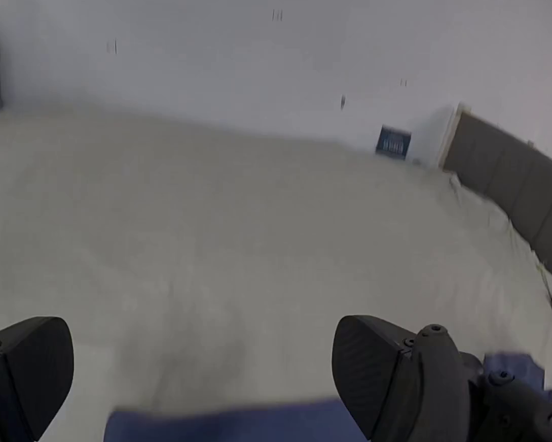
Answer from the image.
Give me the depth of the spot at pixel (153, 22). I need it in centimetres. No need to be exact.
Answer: About 84 cm.
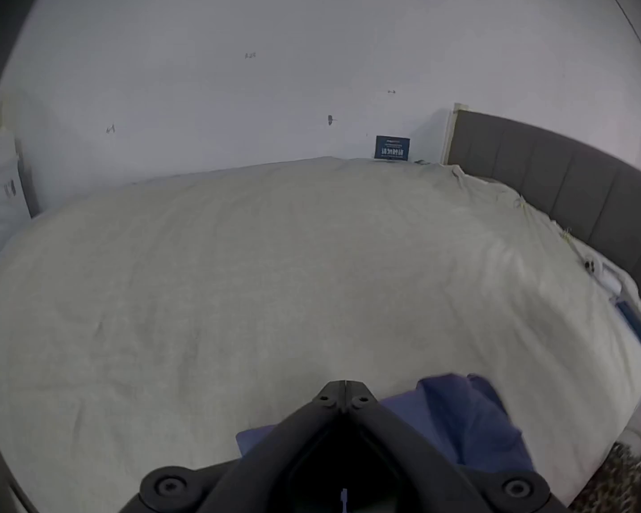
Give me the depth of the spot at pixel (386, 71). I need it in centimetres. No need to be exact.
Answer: About 91 cm.
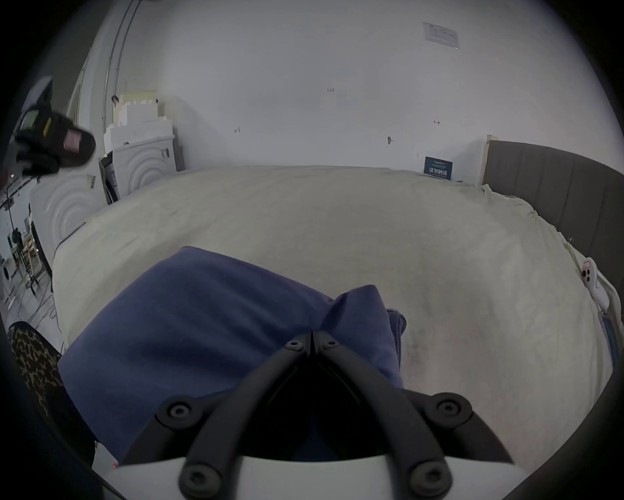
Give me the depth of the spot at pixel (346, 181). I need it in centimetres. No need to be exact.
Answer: About 54 cm.
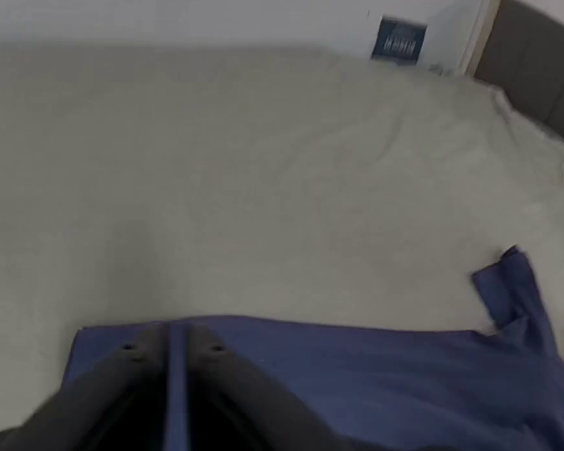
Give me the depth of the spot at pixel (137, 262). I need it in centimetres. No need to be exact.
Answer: About 33 cm.
